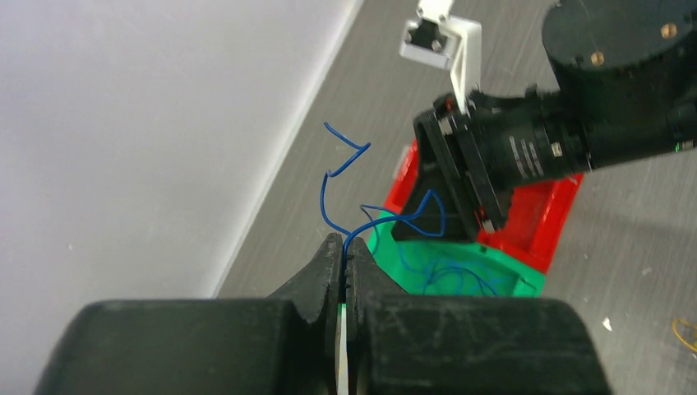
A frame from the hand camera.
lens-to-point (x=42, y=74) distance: 0.379 m
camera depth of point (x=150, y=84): 0.463 m
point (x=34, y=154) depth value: 0.392 m
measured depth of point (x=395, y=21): 0.623 m
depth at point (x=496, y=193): 0.239 m
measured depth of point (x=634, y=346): 0.332 m
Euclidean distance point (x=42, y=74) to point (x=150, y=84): 0.111 m
